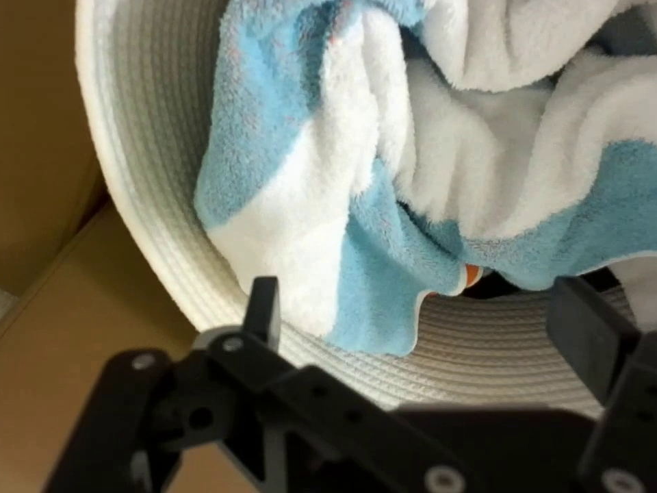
The z-distance from the camera to the point at <654, 199> is 28.6 centimetres.
The z-distance from the camera to the point at <592, 107> is 25.8 centimetres.
The z-distance from the camera to the point at <119, 159> is 26.0 centimetres.
The z-distance from the camera to the point at <148, 193> is 28.4 centimetres.
